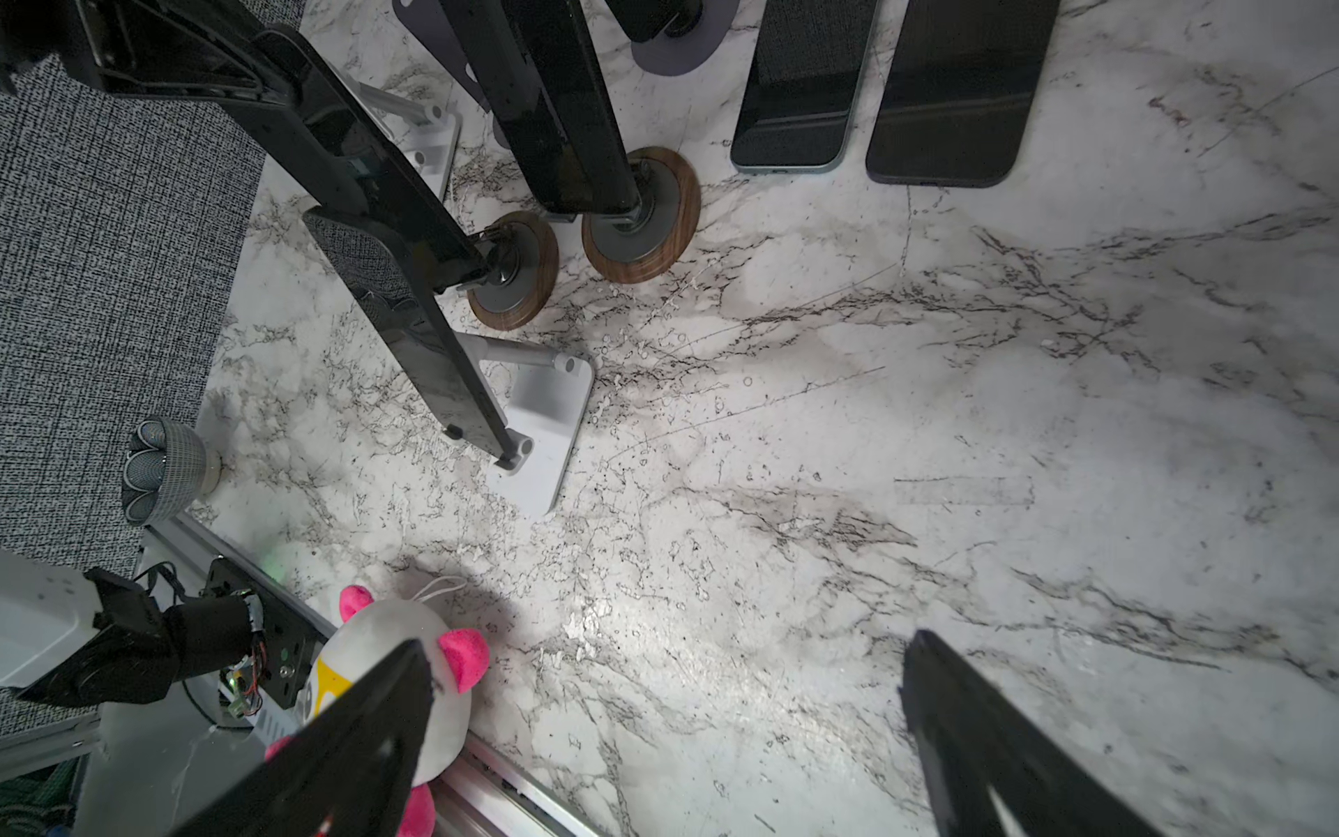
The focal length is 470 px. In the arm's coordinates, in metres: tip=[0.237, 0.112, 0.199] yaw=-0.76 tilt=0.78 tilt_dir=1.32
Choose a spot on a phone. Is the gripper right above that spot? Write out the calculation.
Phone: at (969, 54)
Going straight down, the gripper lands at: (791, 561)
Error right in the image ≈ 0.110 m
Error up in the image ≈ 0.248 m
Image right, in the arm's axes = (cos(yaw), sin(yaw)) = (cos(-0.76), sin(-0.76)) = (0.725, -0.689)
Image up, in the arm's axes = (-sin(yaw), cos(yaw)) = (0.689, 0.725)
Move = error right × image right + error up × image up = 0.110 × (0.725, -0.689) + 0.248 × (0.689, 0.725) = (0.251, 0.104) m
Target = tip + move = (0.237, 0.112) + (0.251, 0.104) = (0.488, 0.216) m
Length of the move = √(0.251² + 0.104²) = 0.272 m
Lined up (within 0.02 m)? 0.272 ≥ 0.02, so no
